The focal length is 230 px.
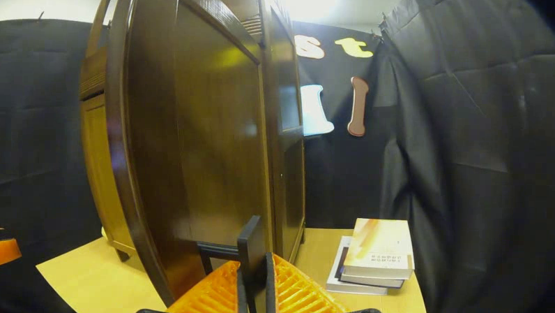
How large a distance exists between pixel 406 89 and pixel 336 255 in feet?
3.280

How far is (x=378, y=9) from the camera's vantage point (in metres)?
1.150

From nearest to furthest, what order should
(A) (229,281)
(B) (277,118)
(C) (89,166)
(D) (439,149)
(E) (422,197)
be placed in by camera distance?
(A) (229,281)
(B) (277,118)
(C) (89,166)
(D) (439,149)
(E) (422,197)

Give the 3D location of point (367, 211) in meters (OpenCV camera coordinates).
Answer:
(0.452, 0.302, 1.012)

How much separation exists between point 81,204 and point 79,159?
252 mm

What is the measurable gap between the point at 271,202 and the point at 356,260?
30.4cm

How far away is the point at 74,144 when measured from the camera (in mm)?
738

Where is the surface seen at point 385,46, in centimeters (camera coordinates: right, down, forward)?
(72.5, -81.2, 117.4)

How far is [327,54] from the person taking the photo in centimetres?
107.1

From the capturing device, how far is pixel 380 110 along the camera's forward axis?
1.063 metres

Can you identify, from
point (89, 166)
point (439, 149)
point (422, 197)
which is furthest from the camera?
point (422, 197)

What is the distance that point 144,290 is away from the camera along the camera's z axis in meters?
0.432

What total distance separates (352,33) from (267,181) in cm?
143.7

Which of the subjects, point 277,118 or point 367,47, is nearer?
point 277,118

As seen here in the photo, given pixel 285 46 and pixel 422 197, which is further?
pixel 422 197

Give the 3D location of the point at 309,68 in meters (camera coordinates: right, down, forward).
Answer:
(0.160, -0.483, 0.998)

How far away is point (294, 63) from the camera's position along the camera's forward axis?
559 millimetres

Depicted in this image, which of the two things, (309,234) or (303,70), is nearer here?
(309,234)

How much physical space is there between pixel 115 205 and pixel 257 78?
481 millimetres

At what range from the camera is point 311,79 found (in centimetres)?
96.8

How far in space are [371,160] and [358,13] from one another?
1248 millimetres

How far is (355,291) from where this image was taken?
1.483 ft

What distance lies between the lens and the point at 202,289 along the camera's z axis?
89mm
